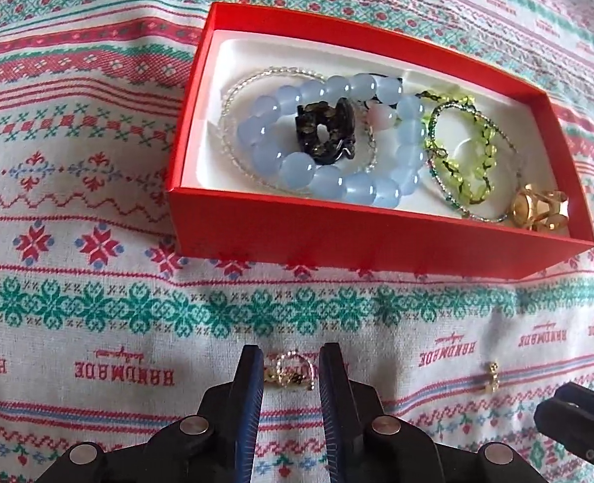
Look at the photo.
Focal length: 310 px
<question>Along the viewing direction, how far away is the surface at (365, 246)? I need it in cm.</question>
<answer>14.6 centimeters</answer>
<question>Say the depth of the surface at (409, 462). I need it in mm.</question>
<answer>63 millimeters</answer>
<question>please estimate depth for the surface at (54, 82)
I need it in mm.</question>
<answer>154 millimeters</answer>
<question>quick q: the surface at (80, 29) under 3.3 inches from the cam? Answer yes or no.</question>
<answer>No</answer>
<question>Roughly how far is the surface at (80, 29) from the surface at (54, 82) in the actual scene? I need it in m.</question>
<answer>0.050 meters</answer>
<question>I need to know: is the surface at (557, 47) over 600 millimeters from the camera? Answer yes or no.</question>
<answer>No</answer>
